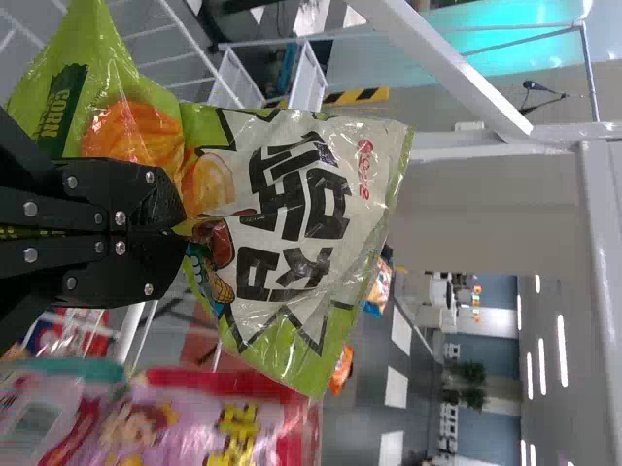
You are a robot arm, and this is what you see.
1. what depth is the point at x=123, y=415 at
Options: 0.41 m | 0.21 m
0.21 m
2. what depth is the point at x=260, y=411 at
Options: 0.23 m | 0.14 m
0.23 m
3. what depth is the point at x=512, y=184 at
Options: 2.67 m | 1.42 m
1.42 m
4. what depth is the point at x=356, y=109 at
Options: 2.05 m | 7.60 m | 3.95 m | 14.61 m
2.05 m
5. what depth is the point at x=252, y=448 at
Options: 0.22 m | 0.44 m | 0.90 m
0.22 m
6. what depth is the point at x=503, y=189 at
Options: 3.34 m | 5.09 m | 1.44 m | 2.19 m
1.44 m
